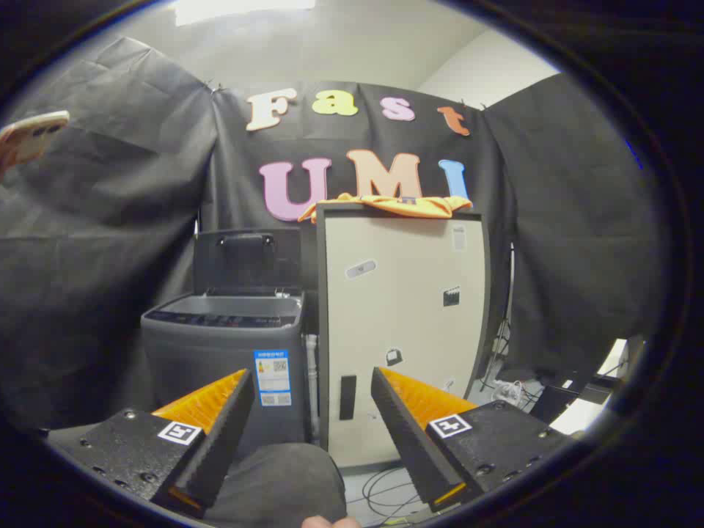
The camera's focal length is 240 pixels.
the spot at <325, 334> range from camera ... 400 millimetres
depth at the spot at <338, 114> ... 922 millimetres
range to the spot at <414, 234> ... 429 millimetres
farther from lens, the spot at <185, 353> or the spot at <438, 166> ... the spot at <438, 166>
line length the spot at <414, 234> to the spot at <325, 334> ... 258 millimetres
